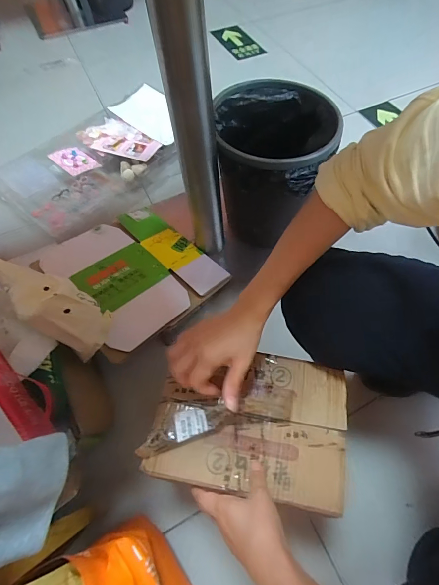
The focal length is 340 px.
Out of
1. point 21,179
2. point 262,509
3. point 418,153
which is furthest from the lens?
point 21,179

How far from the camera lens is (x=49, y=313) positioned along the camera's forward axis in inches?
21.45

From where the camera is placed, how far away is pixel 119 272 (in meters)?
0.785

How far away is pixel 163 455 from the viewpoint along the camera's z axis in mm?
461

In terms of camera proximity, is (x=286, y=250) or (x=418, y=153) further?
(x=286, y=250)

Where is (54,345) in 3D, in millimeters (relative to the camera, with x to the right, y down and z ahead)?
(-279, 85, 614)

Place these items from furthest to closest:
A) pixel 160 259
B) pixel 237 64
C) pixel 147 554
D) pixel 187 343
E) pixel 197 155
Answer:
1. pixel 237 64
2. pixel 160 259
3. pixel 197 155
4. pixel 147 554
5. pixel 187 343

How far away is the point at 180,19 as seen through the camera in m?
0.413

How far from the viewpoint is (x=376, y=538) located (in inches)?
23.27

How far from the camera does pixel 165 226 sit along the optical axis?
93.9 centimetres

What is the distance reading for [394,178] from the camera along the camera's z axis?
0.302m

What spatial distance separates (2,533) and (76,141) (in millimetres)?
1019

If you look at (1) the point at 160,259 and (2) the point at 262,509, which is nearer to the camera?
(2) the point at 262,509

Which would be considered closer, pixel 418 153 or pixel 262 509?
pixel 418 153

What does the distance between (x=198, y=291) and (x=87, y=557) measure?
1.533 feet

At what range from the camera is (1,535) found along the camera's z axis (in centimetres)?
31.9

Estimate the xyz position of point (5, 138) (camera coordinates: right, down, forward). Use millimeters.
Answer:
(-955, -698, 1533)

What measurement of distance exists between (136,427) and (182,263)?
361mm

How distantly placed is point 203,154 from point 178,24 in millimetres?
213

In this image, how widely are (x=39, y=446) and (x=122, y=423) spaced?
1.276 feet

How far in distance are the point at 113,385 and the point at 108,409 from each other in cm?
4.5

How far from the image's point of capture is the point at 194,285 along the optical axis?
0.782 metres

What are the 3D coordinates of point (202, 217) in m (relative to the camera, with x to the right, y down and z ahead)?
(-0.036, -0.174, 0.751)
